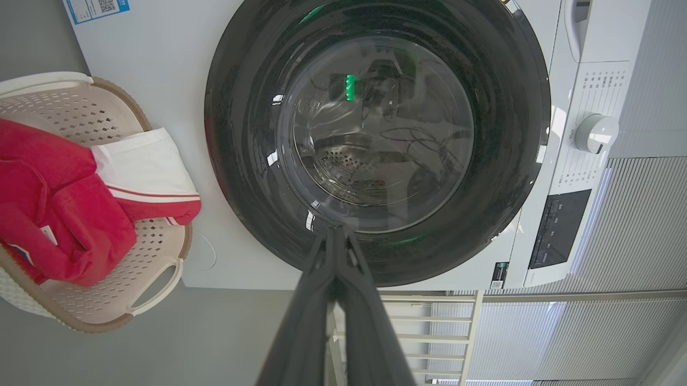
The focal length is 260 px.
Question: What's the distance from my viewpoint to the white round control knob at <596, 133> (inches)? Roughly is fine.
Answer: Close to 13 inches.

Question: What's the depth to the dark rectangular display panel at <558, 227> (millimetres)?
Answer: Roughly 394 millimetres.

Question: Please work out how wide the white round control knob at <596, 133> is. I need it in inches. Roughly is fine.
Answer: Approximately 2 inches.

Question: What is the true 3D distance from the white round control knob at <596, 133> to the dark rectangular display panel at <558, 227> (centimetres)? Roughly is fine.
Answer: The distance is about 15 centimetres.

